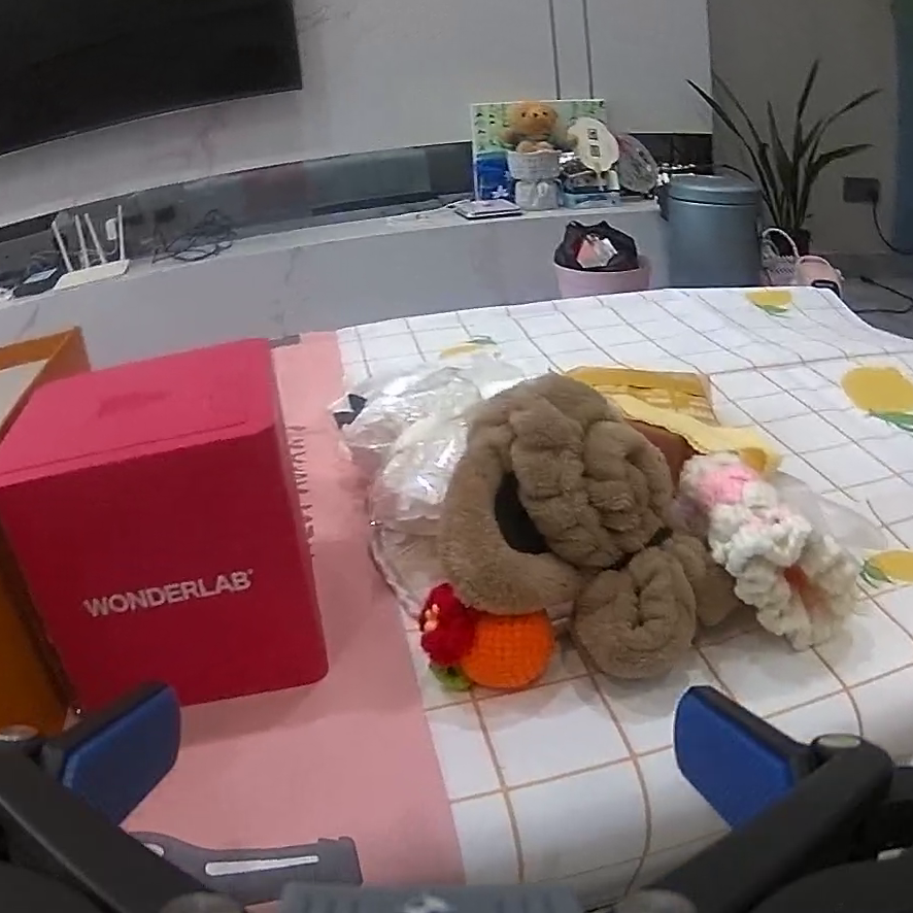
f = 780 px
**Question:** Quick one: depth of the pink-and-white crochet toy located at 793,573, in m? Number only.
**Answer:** 0.285

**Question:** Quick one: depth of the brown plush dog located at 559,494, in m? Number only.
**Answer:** 0.278

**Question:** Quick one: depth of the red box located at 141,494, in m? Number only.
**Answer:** 0.254

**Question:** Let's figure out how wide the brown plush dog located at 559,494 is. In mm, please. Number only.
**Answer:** 117

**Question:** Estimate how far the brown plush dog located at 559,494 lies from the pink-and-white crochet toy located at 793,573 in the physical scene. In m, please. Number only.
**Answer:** 0.104

